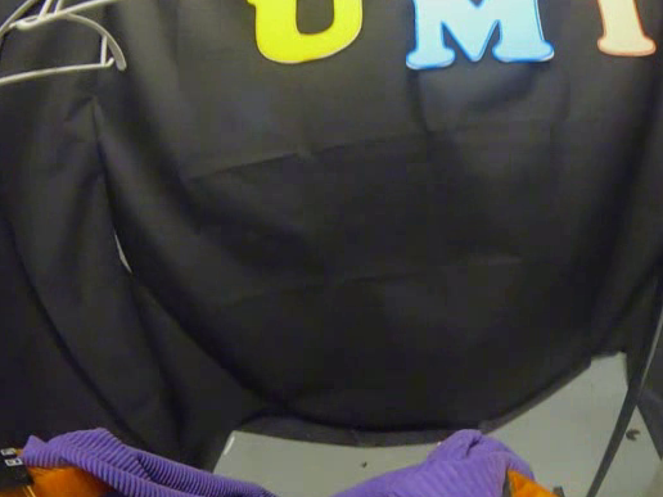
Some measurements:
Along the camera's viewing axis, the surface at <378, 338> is 115 centimeters out.
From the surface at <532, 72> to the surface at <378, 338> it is 92 centimeters.
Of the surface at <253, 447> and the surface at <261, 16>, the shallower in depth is the surface at <261, 16>.
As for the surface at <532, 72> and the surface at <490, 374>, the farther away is the surface at <490, 374>.
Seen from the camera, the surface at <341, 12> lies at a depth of 93 centimeters.
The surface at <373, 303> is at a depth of 112 centimeters.
